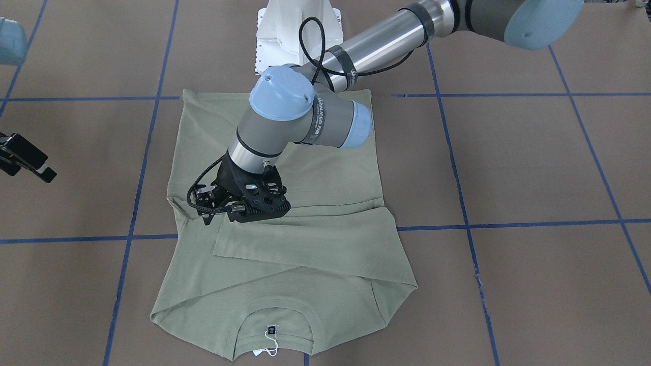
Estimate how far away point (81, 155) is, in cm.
89.2
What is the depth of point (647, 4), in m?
1.183
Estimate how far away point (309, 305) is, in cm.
76.0
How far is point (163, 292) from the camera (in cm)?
75.0
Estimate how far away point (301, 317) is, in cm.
75.1
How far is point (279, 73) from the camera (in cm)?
45.2
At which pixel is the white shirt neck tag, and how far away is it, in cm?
(270, 333), 73.7 cm
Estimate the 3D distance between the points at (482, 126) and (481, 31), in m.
0.391
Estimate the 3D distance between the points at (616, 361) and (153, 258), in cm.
103.3
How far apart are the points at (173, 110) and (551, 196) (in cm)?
102.7
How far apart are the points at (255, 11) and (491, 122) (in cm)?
80.4
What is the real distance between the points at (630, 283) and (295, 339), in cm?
77.8
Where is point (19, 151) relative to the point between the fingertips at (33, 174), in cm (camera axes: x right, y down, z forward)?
5.3, -3.3, -8.9
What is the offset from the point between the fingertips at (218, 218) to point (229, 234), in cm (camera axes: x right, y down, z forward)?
-2.0, 4.9, 14.3
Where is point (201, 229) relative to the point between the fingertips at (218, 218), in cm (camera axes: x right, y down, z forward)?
-8.5, 3.7, 14.4
